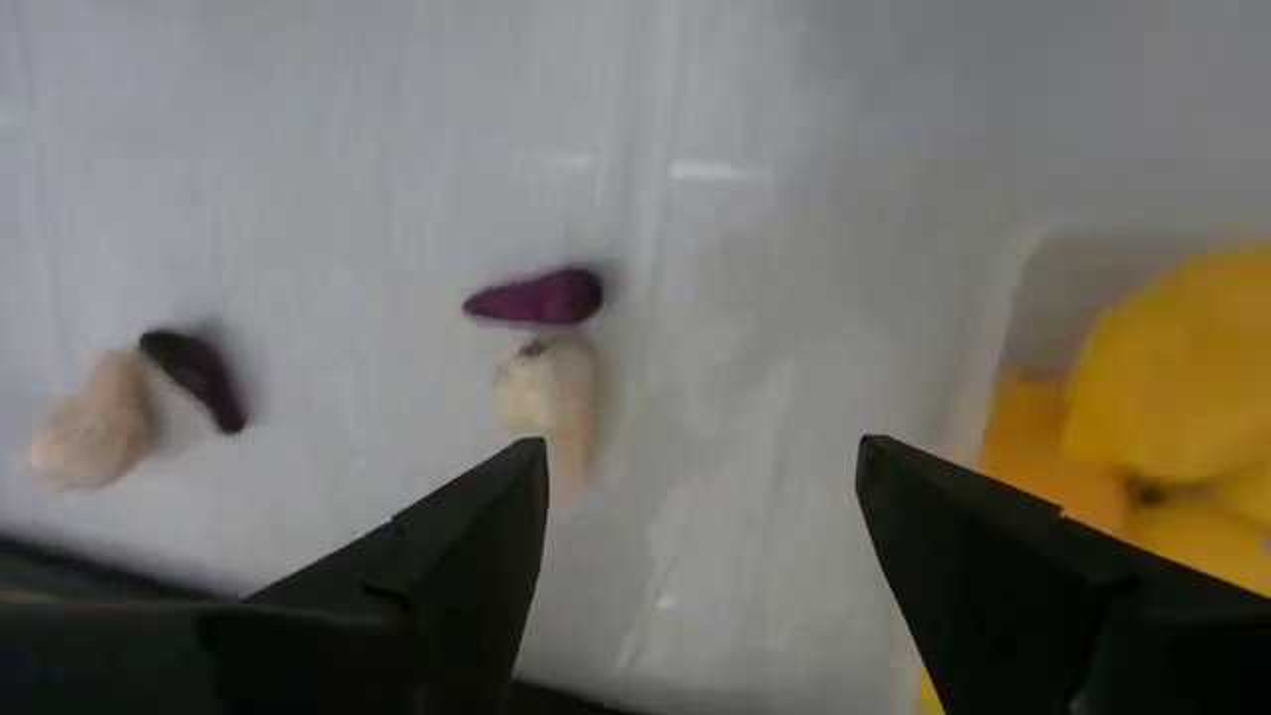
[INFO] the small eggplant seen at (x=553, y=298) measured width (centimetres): 2
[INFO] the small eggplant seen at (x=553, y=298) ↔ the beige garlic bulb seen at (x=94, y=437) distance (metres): 0.24
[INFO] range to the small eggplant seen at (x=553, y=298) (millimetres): 237
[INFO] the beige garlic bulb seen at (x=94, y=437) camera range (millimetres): 298
